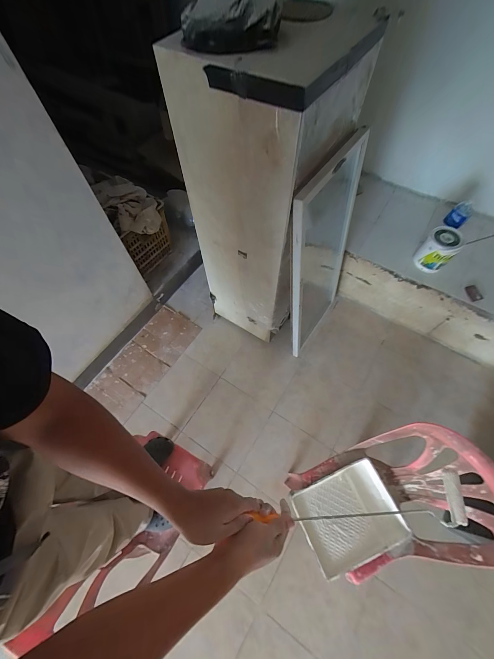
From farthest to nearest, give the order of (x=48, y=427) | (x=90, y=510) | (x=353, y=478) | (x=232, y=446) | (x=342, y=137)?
(x=232, y=446), (x=353, y=478), (x=342, y=137), (x=90, y=510), (x=48, y=427)

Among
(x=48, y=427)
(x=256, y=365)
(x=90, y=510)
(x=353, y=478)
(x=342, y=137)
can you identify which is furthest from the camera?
(x=256, y=365)

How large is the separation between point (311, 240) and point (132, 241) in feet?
3.77

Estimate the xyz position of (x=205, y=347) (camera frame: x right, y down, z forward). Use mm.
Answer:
(-270, 117, 1762)

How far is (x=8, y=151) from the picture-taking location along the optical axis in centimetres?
86.3

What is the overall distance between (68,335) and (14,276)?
1.324ft

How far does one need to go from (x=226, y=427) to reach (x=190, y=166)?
1306 mm

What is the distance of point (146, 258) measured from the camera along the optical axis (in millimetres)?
1731

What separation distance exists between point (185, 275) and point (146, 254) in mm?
303

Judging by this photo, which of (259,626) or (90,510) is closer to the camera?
(90,510)

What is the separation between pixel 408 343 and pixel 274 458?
1.12 m

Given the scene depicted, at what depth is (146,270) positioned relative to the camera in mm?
1774

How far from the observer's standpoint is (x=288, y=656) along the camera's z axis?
1124 millimetres

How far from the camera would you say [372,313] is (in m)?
1.82

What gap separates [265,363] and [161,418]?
0.71 metres

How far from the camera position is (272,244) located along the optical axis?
3.596ft

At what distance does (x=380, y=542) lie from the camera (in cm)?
97.0

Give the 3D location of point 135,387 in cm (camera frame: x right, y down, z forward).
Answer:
(-68.9, 35.8, 165.5)

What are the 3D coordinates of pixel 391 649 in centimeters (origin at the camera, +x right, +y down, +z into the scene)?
(61.2, 135.5, 113.5)

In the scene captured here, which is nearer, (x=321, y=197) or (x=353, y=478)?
(x=353, y=478)

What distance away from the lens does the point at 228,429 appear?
5.108 feet

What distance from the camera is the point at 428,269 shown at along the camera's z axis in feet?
4.95
